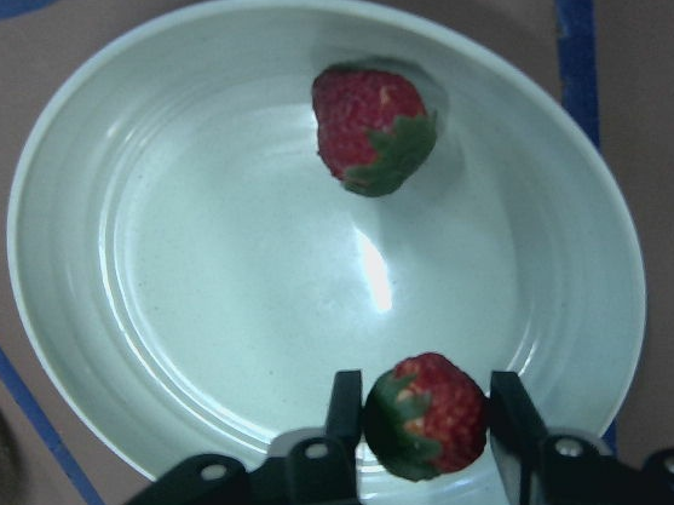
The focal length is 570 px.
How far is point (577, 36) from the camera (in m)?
0.15
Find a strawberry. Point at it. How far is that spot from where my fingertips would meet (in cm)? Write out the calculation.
Where the fingertips would meet: at (427, 405), depth ≈ 15.9 cm
Strawberry: at (424, 408), depth ≈ 13.6 cm
Ahead = object depth - fingertip depth = 13.6 - 15.9 = -2.3 cm
Right of the fingertips ≈ -0.3 cm
Down from the fingertips ≈ -0.5 cm
Total distance = √(ahead² + right² + down²) = √((-2.3)² + (-0.3)² + (-0.5)²) = 2.4 cm
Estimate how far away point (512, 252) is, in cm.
17.5
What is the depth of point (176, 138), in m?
0.17
